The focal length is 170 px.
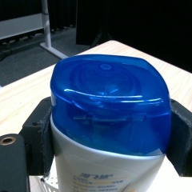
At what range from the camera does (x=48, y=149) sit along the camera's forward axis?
7.9 cm

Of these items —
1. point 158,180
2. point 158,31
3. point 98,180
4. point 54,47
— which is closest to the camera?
point 98,180

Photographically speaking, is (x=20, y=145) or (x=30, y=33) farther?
(x=30, y=33)

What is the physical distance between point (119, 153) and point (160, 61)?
63.1 centimetres

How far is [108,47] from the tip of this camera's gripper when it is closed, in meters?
0.609

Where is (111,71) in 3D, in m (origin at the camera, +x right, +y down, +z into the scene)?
(0.007, -0.011, 0.081)

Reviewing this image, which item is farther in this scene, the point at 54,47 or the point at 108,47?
the point at 54,47

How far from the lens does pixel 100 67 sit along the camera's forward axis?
8.2 centimetres

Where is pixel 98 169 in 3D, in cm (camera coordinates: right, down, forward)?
(0.1, 3.1, 7.4)

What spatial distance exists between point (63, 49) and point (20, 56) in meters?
0.490

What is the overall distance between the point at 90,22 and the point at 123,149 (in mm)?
1795

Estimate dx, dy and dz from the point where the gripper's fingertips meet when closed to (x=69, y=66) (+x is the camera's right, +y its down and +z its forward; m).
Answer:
(-0.020, -0.021, -0.031)

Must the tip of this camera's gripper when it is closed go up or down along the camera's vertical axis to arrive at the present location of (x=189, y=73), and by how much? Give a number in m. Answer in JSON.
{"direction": "up", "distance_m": 0.083}

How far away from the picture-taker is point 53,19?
2.308 metres

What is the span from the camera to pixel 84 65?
8.3cm

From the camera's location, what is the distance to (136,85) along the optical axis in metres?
0.074

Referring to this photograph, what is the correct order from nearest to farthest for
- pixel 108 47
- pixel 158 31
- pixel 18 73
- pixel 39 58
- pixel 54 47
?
pixel 108 47, pixel 158 31, pixel 18 73, pixel 39 58, pixel 54 47

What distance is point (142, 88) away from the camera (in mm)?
73

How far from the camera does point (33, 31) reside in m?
2.168

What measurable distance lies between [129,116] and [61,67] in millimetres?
39

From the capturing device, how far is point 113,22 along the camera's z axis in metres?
1.557

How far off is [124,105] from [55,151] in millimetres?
43

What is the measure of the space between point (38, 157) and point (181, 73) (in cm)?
62.1

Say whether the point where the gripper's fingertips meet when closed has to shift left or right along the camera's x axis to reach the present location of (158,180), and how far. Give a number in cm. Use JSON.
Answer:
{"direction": "right", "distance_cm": 10.5}

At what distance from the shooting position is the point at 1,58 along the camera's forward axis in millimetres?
1754

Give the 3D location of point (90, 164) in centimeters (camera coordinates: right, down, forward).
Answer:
(-0.3, 2.9, 7.4)

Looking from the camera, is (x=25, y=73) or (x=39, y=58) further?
(x=39, y=58)
